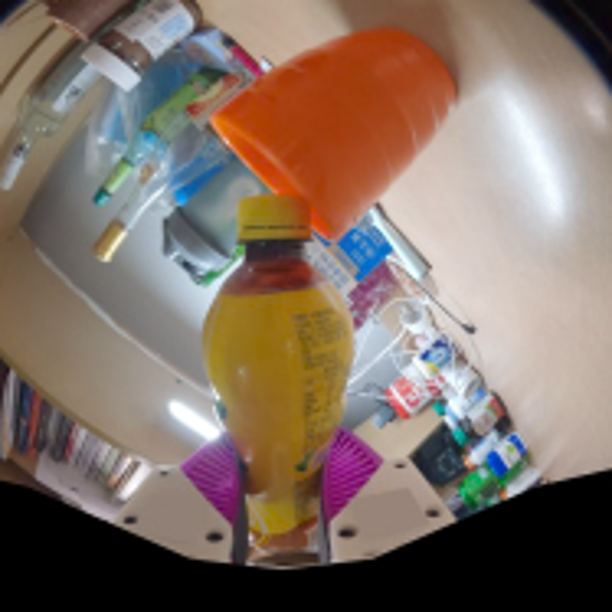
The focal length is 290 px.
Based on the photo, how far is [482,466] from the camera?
47.1 centimetres

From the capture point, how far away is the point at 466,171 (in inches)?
5.60

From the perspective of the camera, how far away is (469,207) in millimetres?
170

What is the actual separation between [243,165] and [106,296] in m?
0.489

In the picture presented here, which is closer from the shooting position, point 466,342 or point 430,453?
point 466,342

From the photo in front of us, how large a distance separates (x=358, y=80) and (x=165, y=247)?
291mm

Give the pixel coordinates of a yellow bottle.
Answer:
(276,371)

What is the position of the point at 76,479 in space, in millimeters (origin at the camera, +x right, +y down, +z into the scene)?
(-454, 355, 343)

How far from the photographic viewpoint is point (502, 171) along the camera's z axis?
0.369 ft

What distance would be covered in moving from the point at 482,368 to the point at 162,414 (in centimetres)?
56.5

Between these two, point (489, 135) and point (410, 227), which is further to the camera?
point (410, 227)

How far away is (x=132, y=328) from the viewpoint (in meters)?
0.591

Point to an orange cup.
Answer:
[335,126]

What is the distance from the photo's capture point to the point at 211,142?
25.4 centimetres

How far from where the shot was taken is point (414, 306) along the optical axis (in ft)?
1.695

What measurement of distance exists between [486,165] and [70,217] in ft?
2.352

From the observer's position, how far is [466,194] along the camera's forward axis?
0.161 meters

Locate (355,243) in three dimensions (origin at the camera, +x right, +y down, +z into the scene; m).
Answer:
(0.070, -0.087, 0.393)

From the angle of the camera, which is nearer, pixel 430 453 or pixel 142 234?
pixel 142 234
